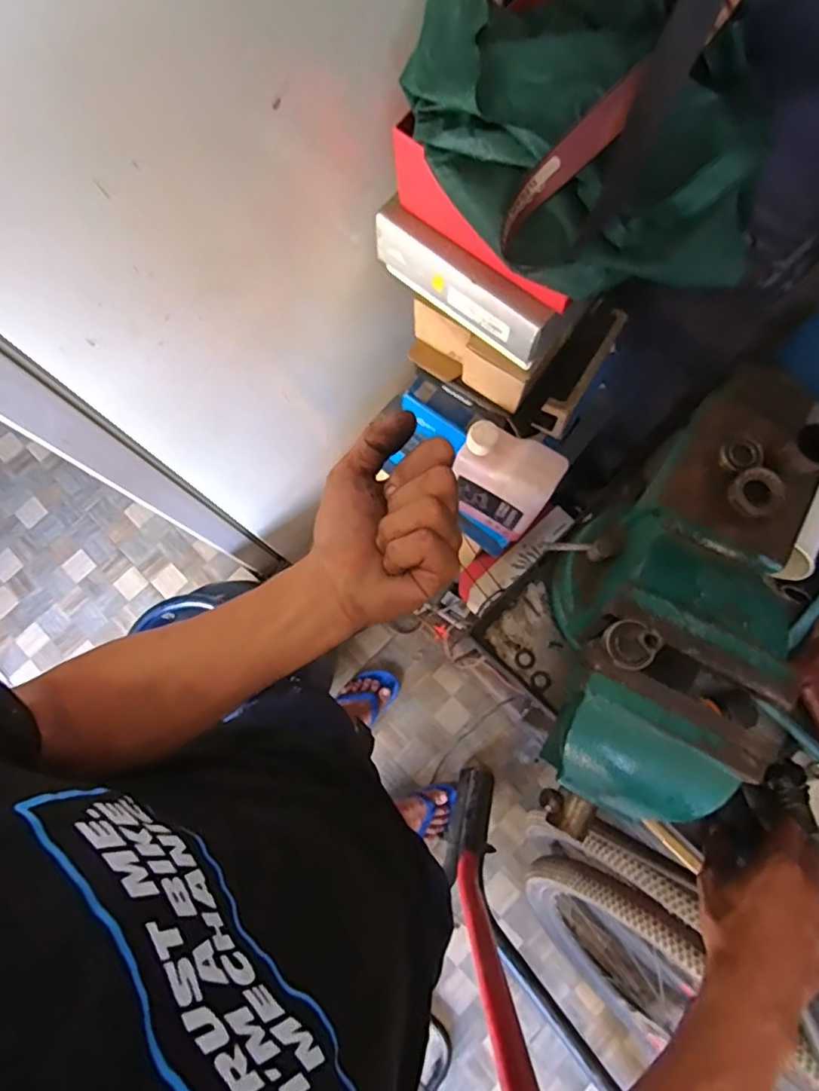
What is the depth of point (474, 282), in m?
0.574
